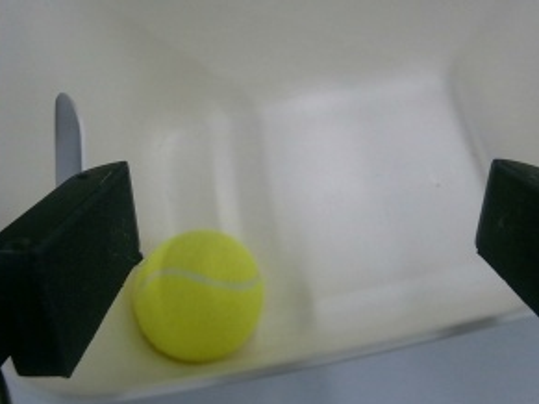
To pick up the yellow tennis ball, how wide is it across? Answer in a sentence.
The physical width of the yellow tennis ball comes out to 6.8 cm.
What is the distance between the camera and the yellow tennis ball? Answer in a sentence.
Measured from the camera, the yellow tennis ball is 20.5 cm away.
